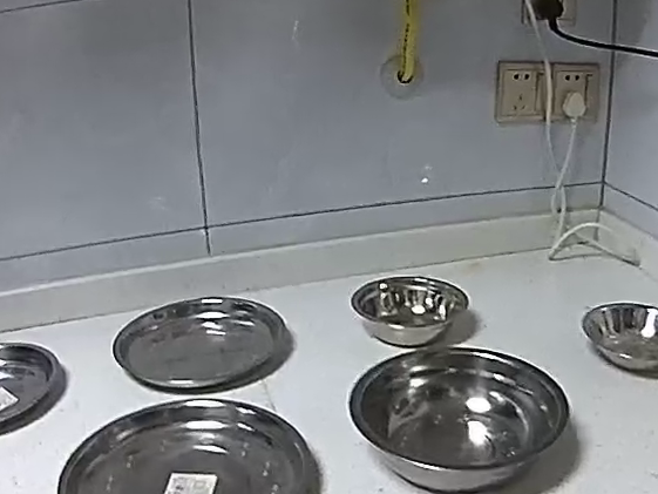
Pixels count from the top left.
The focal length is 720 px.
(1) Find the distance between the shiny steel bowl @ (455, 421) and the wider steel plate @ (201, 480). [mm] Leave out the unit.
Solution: 221
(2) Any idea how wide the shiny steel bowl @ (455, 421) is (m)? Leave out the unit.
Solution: 0.170
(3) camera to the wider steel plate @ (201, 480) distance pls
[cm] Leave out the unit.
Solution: 56.0
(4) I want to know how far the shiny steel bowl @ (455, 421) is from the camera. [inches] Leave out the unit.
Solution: 24.2
